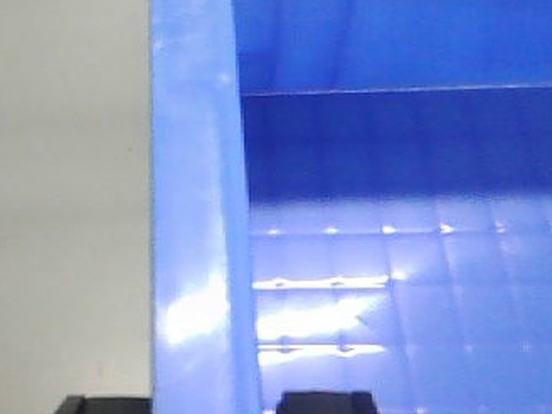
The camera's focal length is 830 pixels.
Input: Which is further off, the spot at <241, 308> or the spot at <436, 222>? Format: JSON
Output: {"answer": "spot at <436, 222>"}
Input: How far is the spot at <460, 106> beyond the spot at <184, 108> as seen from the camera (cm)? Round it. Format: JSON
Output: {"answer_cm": 22}
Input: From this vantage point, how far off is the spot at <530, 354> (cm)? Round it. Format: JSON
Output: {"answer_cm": 30}
